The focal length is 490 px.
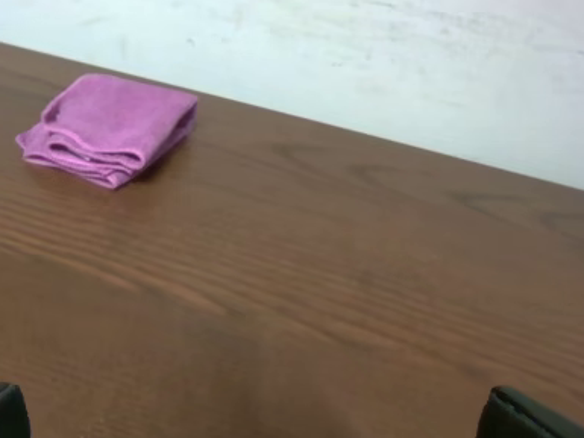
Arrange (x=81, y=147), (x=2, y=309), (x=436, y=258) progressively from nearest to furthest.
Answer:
(x=2, y=309)
(x=81, y=147)
(x=436, y=258)

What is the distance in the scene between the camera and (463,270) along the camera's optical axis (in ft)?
1.431

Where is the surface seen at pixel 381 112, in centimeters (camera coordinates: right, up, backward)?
(11.1, 13.3, -63.9)

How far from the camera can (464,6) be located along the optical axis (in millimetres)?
571

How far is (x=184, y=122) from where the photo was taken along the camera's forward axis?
485 millimetres

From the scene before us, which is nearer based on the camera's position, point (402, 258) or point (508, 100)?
point (402, 258)

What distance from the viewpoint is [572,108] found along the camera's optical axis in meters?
0.611

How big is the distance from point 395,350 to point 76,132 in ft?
1.015

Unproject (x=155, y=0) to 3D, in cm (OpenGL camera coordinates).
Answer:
(-16.9, 26.8, -60.1)

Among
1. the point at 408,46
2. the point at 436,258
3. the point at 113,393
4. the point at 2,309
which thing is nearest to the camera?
the point at 113,393

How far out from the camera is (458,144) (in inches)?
25.52

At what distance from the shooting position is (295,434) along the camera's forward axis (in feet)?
0.881

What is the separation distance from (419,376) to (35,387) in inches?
9.20

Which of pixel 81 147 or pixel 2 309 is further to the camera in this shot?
pixel 81 147

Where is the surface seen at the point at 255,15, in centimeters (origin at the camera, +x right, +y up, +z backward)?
(-4.5, 24.4, -59.9)

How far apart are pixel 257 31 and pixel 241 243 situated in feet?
1.071

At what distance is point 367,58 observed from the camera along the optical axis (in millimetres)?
609

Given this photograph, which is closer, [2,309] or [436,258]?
[2,309]

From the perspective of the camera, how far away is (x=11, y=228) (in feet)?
1.134

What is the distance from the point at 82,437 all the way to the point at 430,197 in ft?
1.332

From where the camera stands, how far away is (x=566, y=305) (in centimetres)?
43.0

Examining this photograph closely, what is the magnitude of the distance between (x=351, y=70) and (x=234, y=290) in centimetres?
37.2

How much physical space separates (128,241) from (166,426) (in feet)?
0.512
